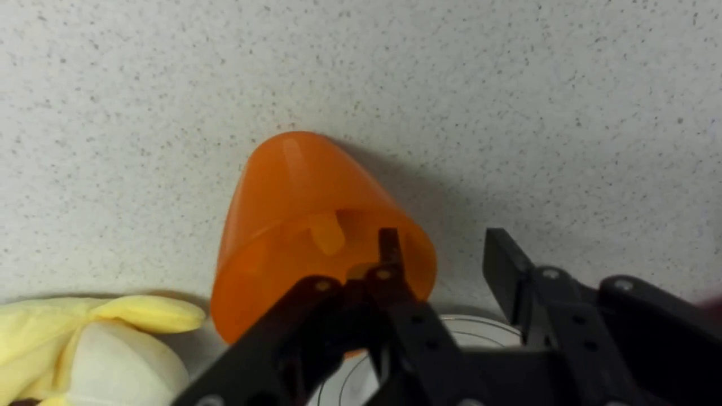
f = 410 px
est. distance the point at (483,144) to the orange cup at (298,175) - 9.9 cm.
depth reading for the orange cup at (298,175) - 15.5 cm.
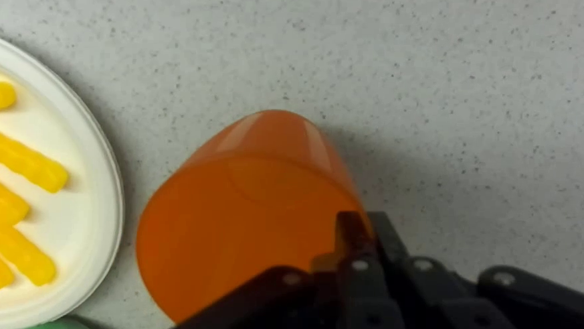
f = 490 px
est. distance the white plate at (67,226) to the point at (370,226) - 18.7 cm.
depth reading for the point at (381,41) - 24.8 cm.
